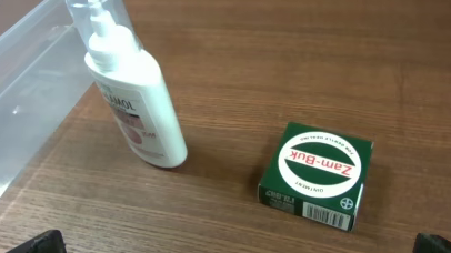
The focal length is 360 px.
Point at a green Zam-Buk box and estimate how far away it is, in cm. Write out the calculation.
Location: (320, 176)
Edge pixels: (267, 163), (363, 187)
Span in pixels = √((363 - 267)² + (187 - 163)²) = 99 px
Actual span ≈ 6.6 cm
Depth = focal length × actual span / span in pixels = 360 × 6.6 / 99 = 24.0 cm
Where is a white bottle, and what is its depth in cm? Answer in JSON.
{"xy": [137, 87], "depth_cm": 22.0}
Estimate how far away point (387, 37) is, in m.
0.386
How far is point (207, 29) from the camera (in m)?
0.425
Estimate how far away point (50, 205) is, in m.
0.272
